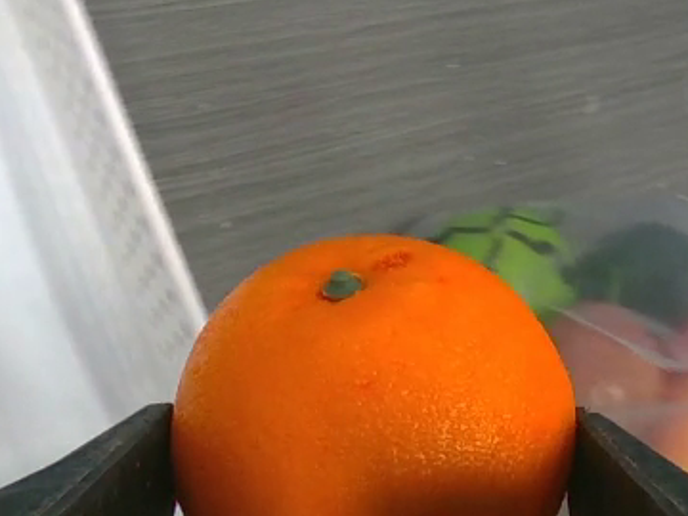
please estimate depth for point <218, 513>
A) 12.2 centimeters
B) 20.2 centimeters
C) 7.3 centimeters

A

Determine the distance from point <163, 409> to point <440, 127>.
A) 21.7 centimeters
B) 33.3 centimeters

B

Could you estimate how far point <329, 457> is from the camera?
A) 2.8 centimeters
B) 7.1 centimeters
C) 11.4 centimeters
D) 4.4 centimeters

C

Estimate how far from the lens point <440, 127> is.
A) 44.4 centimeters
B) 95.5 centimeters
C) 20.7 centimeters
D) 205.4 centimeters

A

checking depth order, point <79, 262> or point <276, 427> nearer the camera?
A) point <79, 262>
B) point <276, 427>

B

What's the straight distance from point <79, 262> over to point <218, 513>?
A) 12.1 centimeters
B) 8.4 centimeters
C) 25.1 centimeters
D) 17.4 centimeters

C

